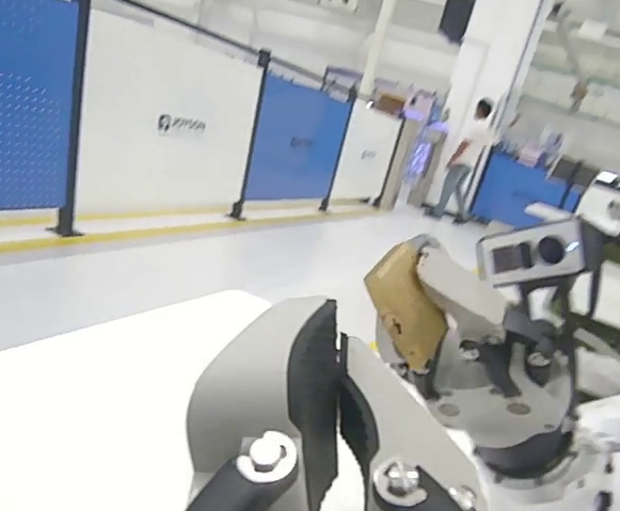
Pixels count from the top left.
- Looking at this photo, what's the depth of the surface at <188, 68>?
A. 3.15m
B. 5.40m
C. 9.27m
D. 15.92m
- A
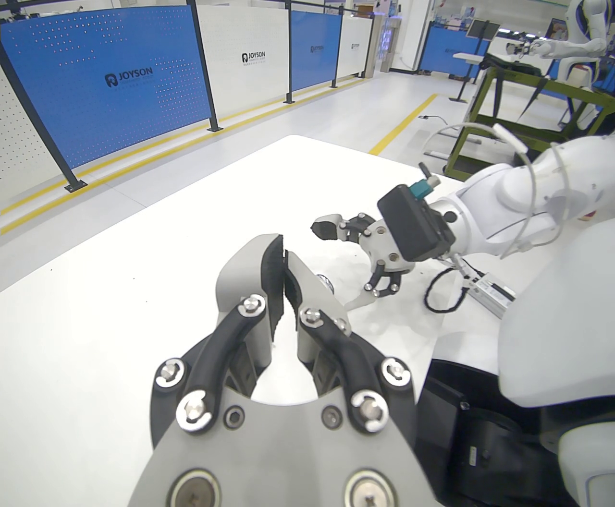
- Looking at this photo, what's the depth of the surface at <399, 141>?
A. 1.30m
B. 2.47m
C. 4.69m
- B
